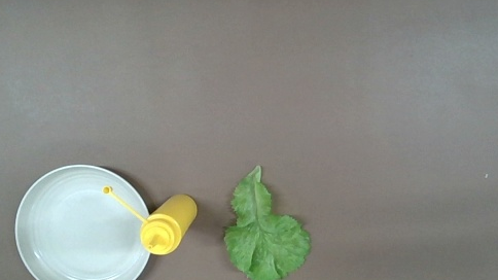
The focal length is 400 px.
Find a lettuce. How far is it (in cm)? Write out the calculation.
Pixel: (265, 236)
Edges: (232, 196), (288, 273)
Apparent size = √((288 - 232)² + (273 - 196)²) = 95 px
Physical size ≈ 14.1 cm
Distance = focal length × physical size / apparent size = 400 × 14.1 / 95 = 59.4 cm
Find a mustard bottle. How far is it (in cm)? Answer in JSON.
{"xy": [168, 223], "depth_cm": 44.3}
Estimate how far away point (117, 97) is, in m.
0.573
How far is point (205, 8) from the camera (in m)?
0.561
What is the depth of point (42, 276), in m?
0.578
